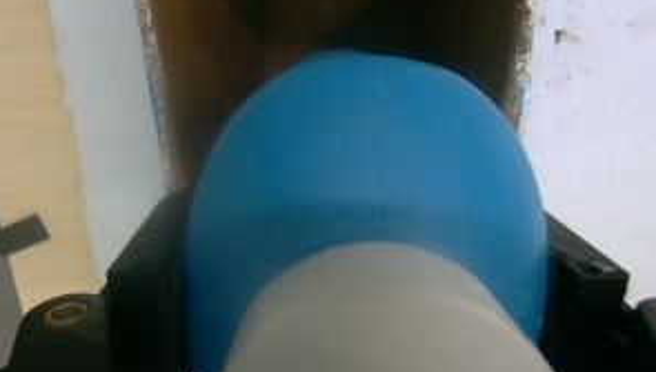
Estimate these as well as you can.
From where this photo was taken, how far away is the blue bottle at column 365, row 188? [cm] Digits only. 7.2
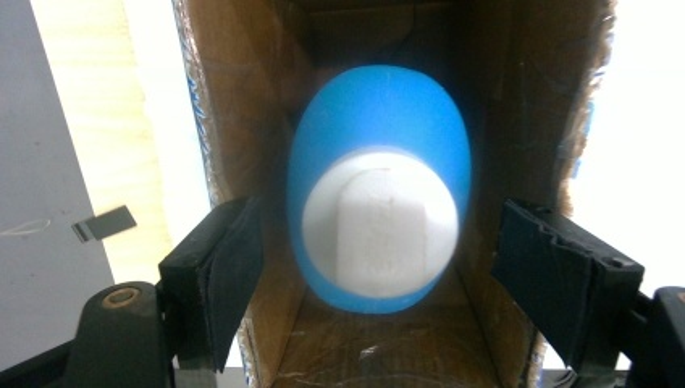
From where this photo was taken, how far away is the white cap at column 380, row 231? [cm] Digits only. 6.8
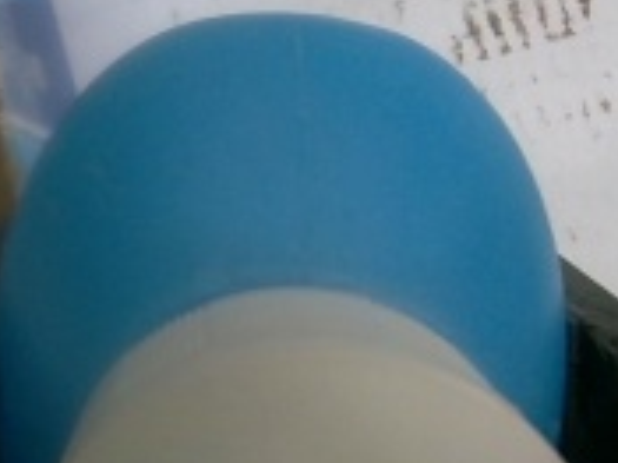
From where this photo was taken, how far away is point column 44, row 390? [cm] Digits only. 7.4
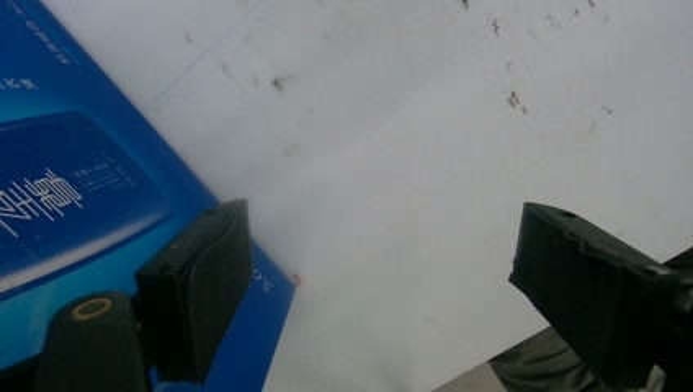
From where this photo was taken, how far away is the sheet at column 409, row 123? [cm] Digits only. 22.2
